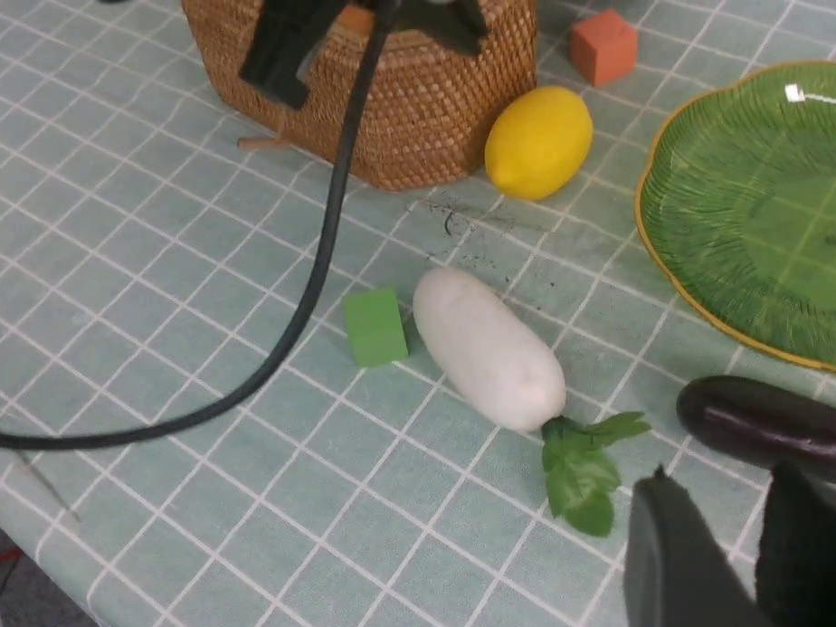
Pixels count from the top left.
> Cropping in from just one edge, from which edge, bottom or top, would the lemon survive longer than the eggplant?
Bottom
> Pushing the eggplant in a straight line until it touches the lemon: which way does the eggplant travel in the camera's view, left or right?
Left
